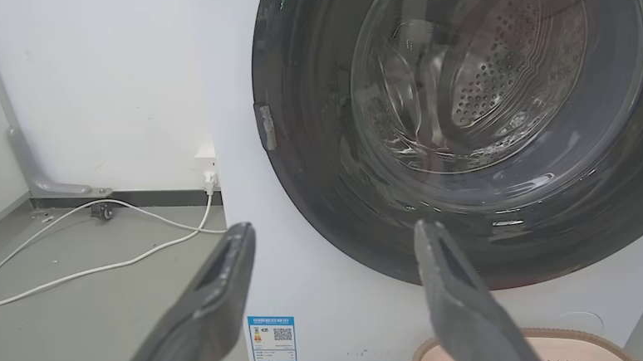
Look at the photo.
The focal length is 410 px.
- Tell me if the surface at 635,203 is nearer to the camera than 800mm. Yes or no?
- yes
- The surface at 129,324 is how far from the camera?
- 816mm
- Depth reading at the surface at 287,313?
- 598mm
